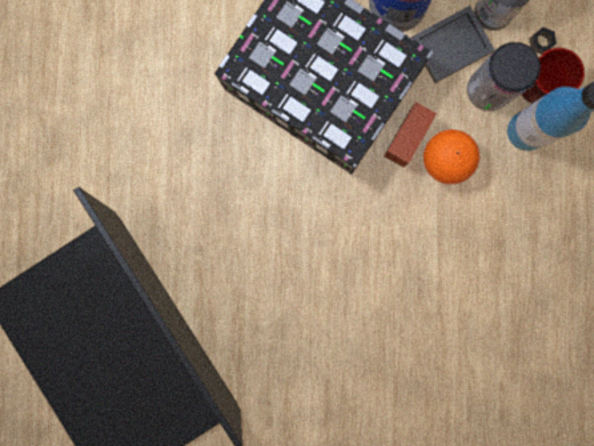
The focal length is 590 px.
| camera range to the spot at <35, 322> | 0.883 m |
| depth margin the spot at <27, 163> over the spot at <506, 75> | 0.144 m |
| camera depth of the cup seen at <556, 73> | 0.850 m |
